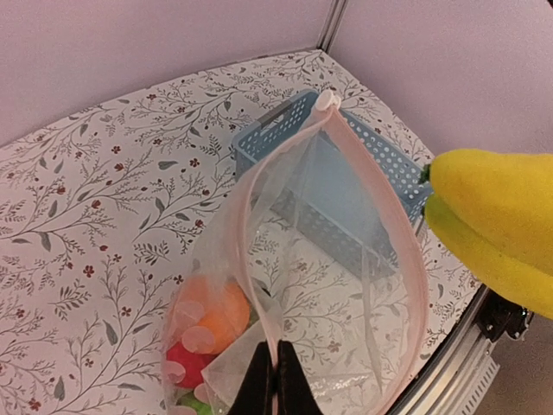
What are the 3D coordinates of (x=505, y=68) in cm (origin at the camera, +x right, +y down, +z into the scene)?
(48.2, -28.0, 43.6)

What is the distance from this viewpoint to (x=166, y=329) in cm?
31.6

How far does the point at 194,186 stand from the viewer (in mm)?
444

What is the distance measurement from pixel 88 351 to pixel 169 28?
21.90 inches

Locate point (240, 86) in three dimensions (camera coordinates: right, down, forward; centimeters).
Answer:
(-7.1, -25.0, 59.1)

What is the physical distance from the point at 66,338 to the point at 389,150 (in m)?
0.57

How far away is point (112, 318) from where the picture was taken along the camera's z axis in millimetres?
319

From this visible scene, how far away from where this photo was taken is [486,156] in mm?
71

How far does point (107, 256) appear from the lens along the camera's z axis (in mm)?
358

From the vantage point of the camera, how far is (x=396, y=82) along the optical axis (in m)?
0.67

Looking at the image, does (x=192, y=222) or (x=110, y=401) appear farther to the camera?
(x=192, y=222)

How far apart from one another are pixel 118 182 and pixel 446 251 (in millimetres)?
580

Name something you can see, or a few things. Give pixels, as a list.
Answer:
- zipper (408, 258)

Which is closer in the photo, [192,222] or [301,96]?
[192,222]

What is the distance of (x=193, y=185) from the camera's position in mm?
443

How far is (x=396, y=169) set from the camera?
0.49 meters

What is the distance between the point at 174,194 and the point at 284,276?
0.20 metres

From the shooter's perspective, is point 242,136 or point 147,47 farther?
point 147,47
